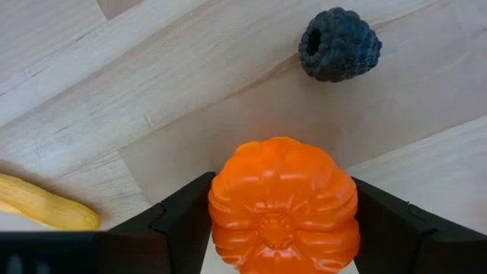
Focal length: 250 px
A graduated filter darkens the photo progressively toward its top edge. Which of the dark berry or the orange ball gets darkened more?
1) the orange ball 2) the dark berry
2) the dark berry

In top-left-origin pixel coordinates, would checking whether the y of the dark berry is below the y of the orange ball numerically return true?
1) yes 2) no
1) yes

